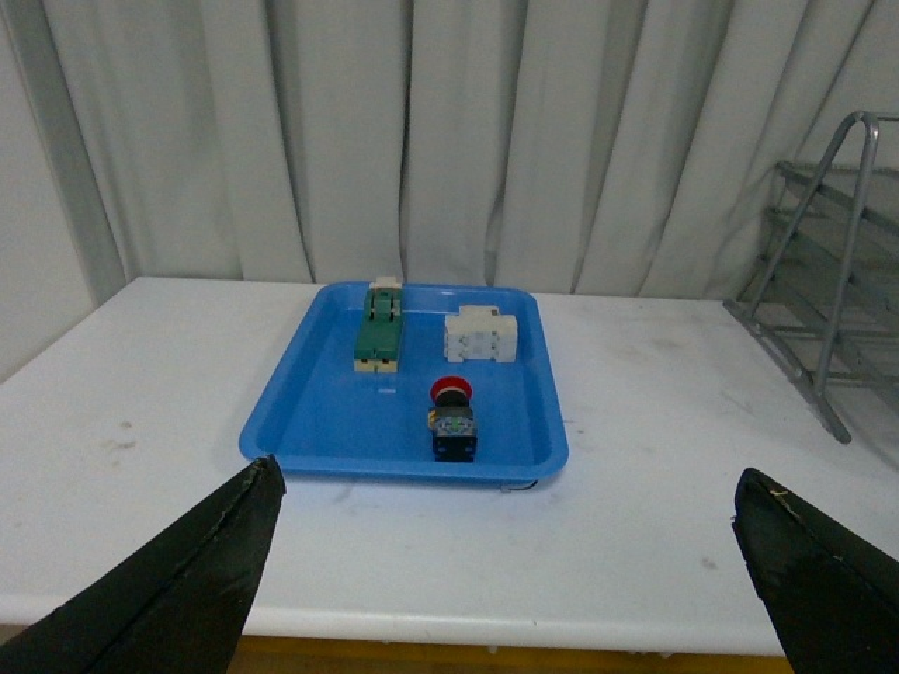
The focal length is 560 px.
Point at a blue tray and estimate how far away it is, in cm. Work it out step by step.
Position in the image: (332, 420)
Opposite edges: (273, 373), (554, 390)
Apparent size = √((554 - 273)² + (390 - 373)²) = 282 px
Real size ≈ 26.1 cm
Depth = focal length × real size / apparent size = 560 × 26.1 / 282 = 51.8 cm
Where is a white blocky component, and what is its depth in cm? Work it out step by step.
Position in the image: (479, 333)
Opposite edges: (444, 333), (516, 333)
Apparent size = 516 - 444 = 72 px
Real size ≈ 7.5 cm
Depth = focal length × real size / apparent size = 560 × 7.5 / 72 = 58.3 cm
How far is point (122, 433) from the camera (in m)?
0.490
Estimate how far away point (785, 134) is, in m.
0.617
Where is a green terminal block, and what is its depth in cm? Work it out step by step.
Position in the image: (375, 354)
Opposite edges: (362, 323), (401, 328)
Apparent size = √((401 - 362)² + (328 - 323)²) = 39 px
Real size ≈ 4.3 cm
Depth = focal length × real size / apparent size = 560 × 4.3 / 39 = 61.7 cm
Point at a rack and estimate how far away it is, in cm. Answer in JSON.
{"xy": [837, 330], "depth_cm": 53.0}
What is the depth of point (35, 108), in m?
0.568
